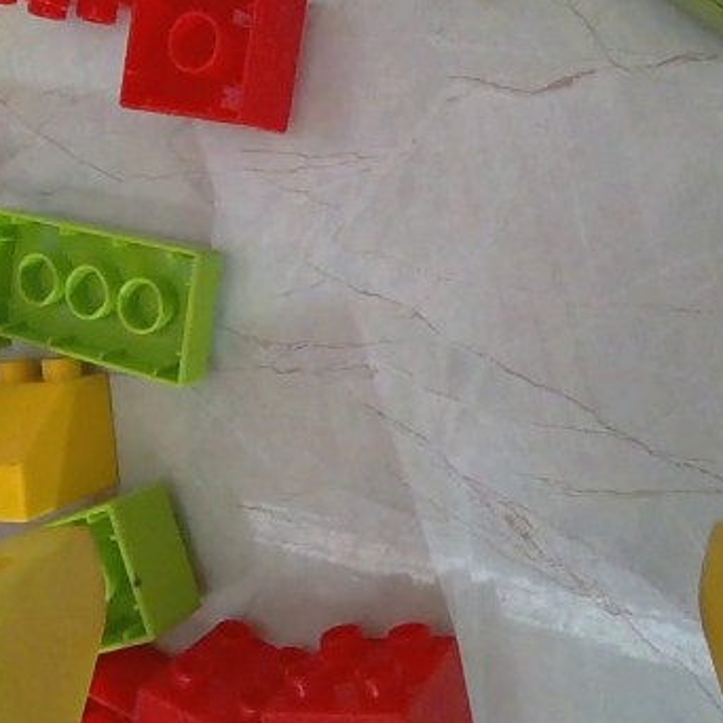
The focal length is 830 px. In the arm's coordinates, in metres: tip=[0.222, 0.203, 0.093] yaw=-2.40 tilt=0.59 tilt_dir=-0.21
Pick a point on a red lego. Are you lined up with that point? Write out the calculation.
Red lego: pixel (301, 696)
Where the gripper would land: (544, 430)
Gap right in the image ≈ -0.043 m
Gap up in the image ≈ -0.051 m
Image right, in the arm's axes = (cos(yaw), sin(yaw)) = (cos(-2.40), sin(-2.40)) = (-0.737, -0.675)
Image up, in the arm's axes = (-sin(yaw), cos(yaw)) = (0.675, -0.737)
Move = gap right × image right + gap up × image up = -0.043 × (-0.737, -0.675) + (-0.051) × (0.675, -0.737) = (-0.003, 0.067) m
Goal = tip + move = (0.222, 0.203) + (-0.003, 0.067) = (0.219, 0.270) m
Distance to move = √((-0.003)² + 0.067²) = 0.067 m
Lined up (within 0.02 m)? 0.067 ≥ 0.02, so no
